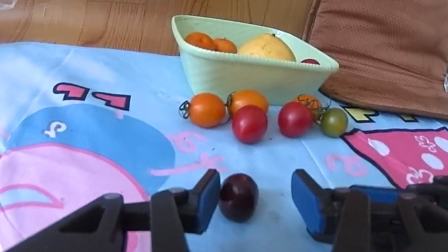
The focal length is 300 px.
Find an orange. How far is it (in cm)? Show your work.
Pixel: (199, 36)
Edges: (187, 35), (216, 45)
Span in pixels = sqrt((216 - 187)^2 + (45 - 35)^2) = 31 px
True span: about 3.7 cm
Distance = focal length * true span / span in pixels = 300 * 3.7 / 31 = 35.8 cm
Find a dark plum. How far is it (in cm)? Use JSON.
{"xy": [238, 190], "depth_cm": 15.6}
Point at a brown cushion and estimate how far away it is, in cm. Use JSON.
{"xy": [391, 25], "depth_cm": 46.8}
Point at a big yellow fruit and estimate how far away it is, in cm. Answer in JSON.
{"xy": [267, 46], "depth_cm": 28.6}
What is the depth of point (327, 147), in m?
0.26
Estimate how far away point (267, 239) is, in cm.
15.6
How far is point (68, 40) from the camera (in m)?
0.33
